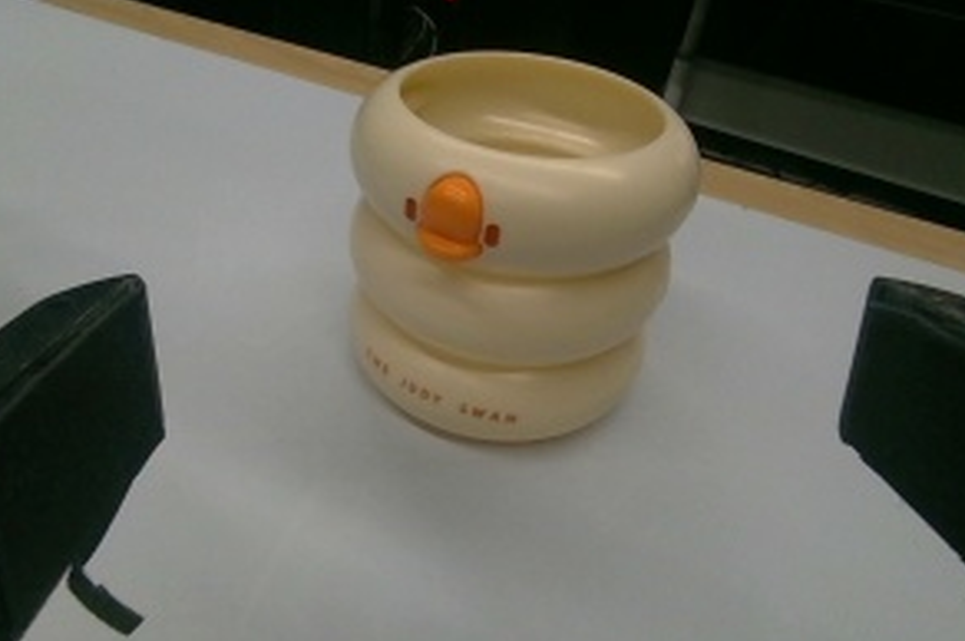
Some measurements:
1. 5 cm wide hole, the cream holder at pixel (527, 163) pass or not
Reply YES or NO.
NO
